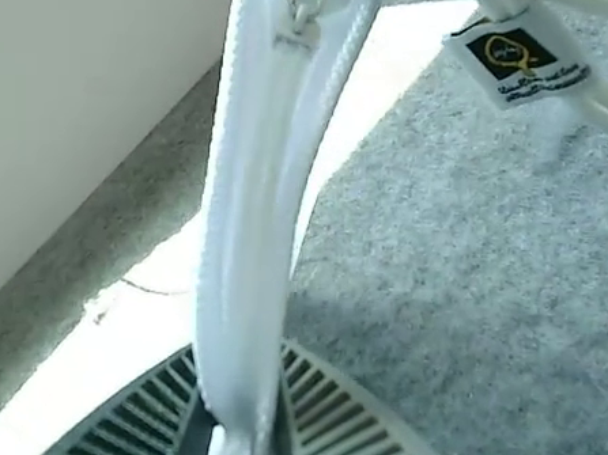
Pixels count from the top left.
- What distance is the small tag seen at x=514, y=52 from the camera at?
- 15.5 centimetres from the camera.
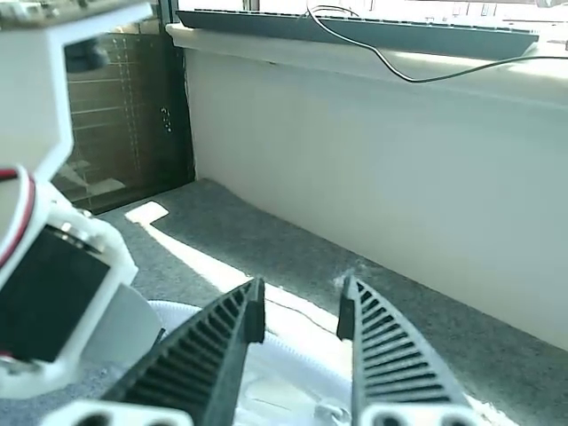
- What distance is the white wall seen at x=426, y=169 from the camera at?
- 44.7 centimetres from the camera.
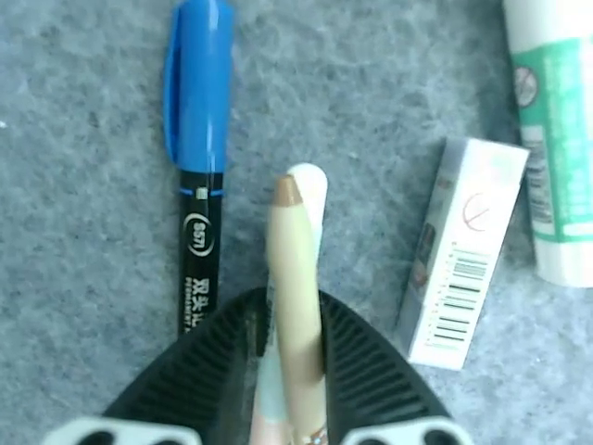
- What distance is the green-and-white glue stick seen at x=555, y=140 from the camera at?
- 9.8 centimetres from the camera.
